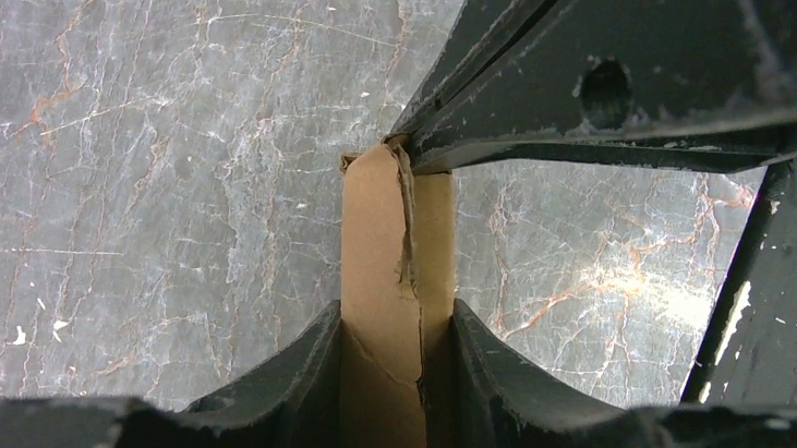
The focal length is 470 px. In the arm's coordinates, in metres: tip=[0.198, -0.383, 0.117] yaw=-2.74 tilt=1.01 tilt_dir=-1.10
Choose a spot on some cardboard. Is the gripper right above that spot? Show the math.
Cardboard: at (398, 206)
Where the gripper would land: (398, 302)
Offset right in the picture ~ 0.005 m
Offset up in the picture ~ 0.023 m
Picture right, in the arm's axes = (cos(yaw), sin(yaw)) = (cos(-2.74), sin(-2.74)) = (-0.920, -0.391)
Picture up, in the arm's axes = (-sin(yaw), cos(yaw)) = (0.391, -0.920)
Move = offset right * picture right + offset up * picture up = 0.005 * (-0.920, -0.391) + 0.023 * (0.391, -0.920) = (0.004, -0.023) m
New position = tip + move = (0.198, -0.383) + (0.004, -0.023) = (0.202, -0.406) m
Length of the move = sqrt(0.004**2 + (-0.023)**2) = 0.023 m
Lined up (within 0.02 m)? 0.023 >= 0.02, so no
